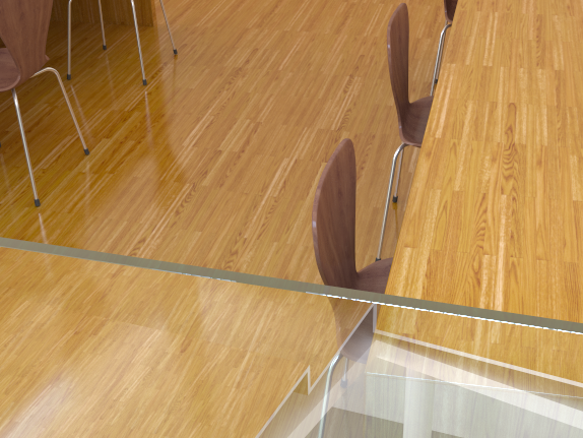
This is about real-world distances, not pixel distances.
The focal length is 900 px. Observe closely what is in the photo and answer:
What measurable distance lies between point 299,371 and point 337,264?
1.58 ft

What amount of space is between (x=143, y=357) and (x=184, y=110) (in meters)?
2.50

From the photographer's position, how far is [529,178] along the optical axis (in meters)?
1.89

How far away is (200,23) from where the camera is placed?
4.81m

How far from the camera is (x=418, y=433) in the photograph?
4.32 feet

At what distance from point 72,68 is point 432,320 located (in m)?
3.39

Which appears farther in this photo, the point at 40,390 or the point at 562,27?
the point at 562,27

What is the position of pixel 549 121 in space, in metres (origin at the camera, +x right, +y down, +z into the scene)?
(0.62, -0.23, 2.14)

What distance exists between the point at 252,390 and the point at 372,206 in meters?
1.73

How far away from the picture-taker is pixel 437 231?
1712 mm

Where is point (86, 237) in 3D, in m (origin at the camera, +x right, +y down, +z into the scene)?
(-0.65, 0.06, 2.92)

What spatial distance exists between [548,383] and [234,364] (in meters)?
0.47

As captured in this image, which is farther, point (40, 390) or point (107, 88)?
point (107, 88)

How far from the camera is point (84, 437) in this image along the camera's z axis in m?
1.55

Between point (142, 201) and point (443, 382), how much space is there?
6.64ft

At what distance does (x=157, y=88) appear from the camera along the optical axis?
4.03 meters

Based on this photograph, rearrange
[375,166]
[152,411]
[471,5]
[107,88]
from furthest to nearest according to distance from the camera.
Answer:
[107,88] → [375,166] → [471,5] → [152,411]

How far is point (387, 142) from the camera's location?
349 cm

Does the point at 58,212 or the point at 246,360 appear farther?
the point at 58,212

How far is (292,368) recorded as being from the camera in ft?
4.36

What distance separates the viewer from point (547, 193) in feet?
6.01

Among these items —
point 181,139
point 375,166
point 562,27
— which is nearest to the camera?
point 562,27

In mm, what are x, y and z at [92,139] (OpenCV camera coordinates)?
(-772, -306, 3577)
